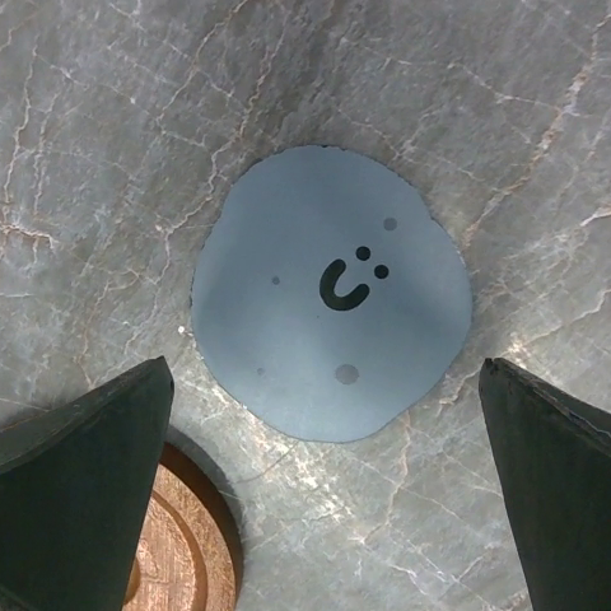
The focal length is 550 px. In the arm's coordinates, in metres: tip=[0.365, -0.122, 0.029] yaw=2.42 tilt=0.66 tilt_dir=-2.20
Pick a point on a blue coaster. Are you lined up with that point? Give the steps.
Blue coaster: pixel (332, 309)
Going straight down, the gripper lands at: (329, 346)
Error right in the picture ~ 0.001 m
Error up in the picture ~ 0.012 m
Picture right, in the arm's axes = (cos(yaw), sin(yaw)) = (cos(2.42), sin(2.42)) = (-0.751, 0.661)
Picture up, in the arm's axes = (-sin(yaw), cos(yaw)) = (-0.661, -0.751)
Move = error right * picture right + error up * picture up = 0.001 * (-0.751, 0.661) + 0.012 * (-0.661, -0.751) = (-0.009, -0.008) m
Goal = tip + move = (0.365, -0.122) + (-0.009, -0.008) = (0.356, -0.130) m
Distance to move = sqrt((-0.009)**2 + (-0.008)**2) = 0.012 m
Lined up (within 0.02 m)? 0.012 < 0.02, so yes
